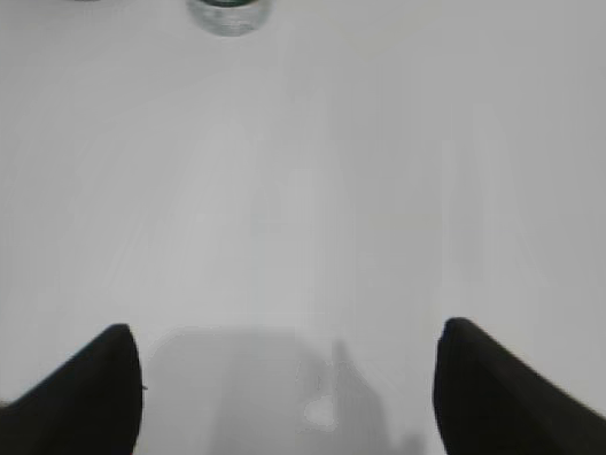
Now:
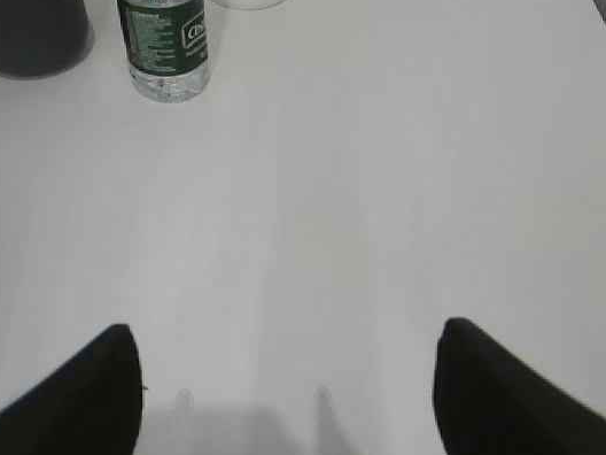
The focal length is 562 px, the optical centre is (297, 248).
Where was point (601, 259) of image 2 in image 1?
out of view
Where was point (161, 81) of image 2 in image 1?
[218, 11]
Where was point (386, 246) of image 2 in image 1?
[443, 214]
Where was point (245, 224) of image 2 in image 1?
[294, 177]
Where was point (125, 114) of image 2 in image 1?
[178, 46]
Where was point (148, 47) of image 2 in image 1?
out of view
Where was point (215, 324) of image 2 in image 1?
[255, 281]
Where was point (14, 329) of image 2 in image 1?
[54, 266]
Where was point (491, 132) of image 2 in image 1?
[576, 95]
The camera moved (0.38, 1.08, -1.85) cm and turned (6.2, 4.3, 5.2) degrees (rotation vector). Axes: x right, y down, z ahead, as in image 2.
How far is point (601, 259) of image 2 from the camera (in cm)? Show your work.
Match in image 1: out of view, so can't triangulate
Depth ≈ 35.0 cm
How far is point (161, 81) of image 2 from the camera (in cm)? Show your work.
Match in image 1: (218, 11)
Lens distortion: small
Corrected for the turn = (218, 11) rotated by (-6.2, -4.3, -5.2) degrees = (160, 87)
Disparity in y = 87 - 81 = 6 px, too small to triangulate
Depth ≈ 39.0 cm
